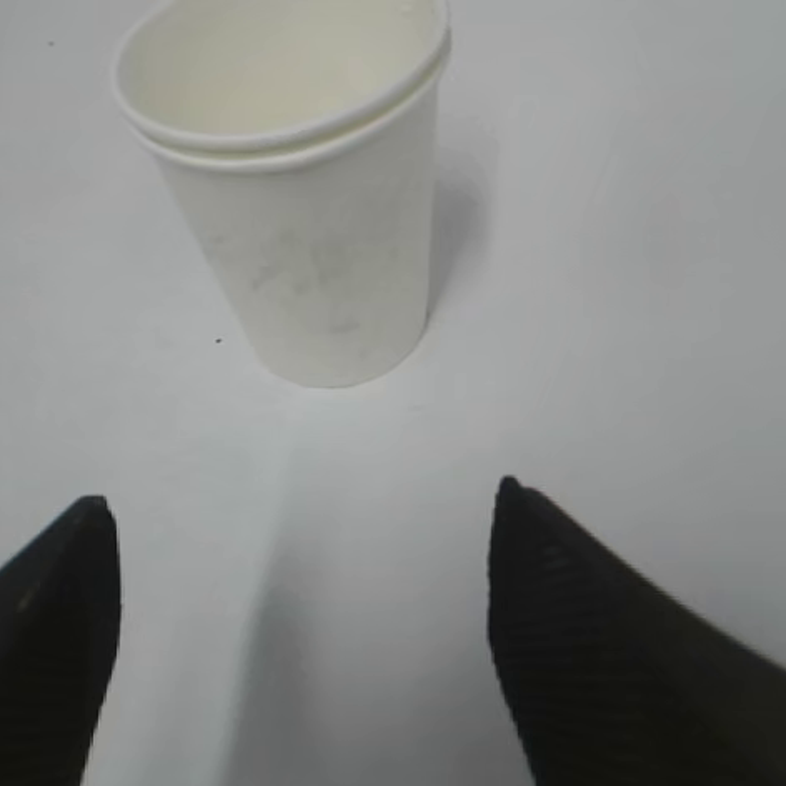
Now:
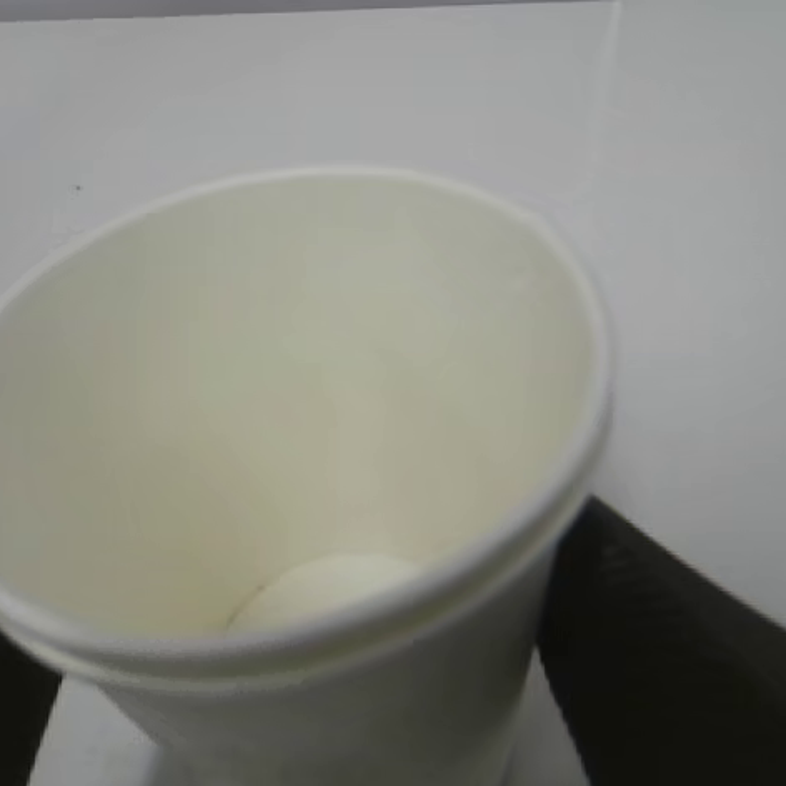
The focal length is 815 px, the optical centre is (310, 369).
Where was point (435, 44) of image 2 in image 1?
out of view
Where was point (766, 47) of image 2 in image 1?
out of view
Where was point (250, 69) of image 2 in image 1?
out of view
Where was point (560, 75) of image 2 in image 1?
out of view
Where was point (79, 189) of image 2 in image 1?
[55, 43]
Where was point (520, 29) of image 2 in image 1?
out of view
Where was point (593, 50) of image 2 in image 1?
out of view
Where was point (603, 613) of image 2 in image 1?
on the gripper
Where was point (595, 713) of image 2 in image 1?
on the gripper
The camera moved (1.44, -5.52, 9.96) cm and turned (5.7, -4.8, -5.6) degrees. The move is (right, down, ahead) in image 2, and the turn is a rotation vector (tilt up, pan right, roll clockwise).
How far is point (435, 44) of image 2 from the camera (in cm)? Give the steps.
Same point in image 1: out of view, so can't triangulate
Depth by eye ~ 35.5 cm
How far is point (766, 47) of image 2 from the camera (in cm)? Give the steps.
Same point in image 1: out of view, so can't triangulate
Depth by eye ~ 30.3 cm
